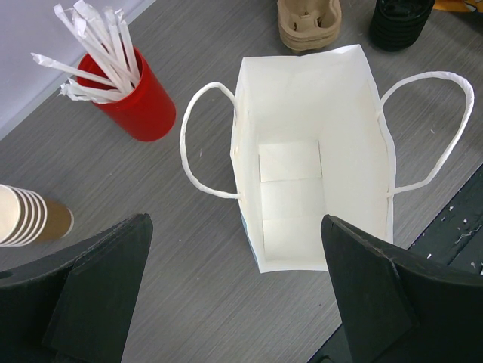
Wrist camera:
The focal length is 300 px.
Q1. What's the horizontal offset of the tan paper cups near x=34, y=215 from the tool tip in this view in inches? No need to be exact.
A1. left by 12

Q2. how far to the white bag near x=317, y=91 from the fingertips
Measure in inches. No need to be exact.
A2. 10

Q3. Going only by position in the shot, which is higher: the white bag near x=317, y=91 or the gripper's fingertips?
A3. the white bag near x=317, y=91

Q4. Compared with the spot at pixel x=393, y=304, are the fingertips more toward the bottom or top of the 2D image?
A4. top

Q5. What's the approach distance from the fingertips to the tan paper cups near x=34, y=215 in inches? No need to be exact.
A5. 6

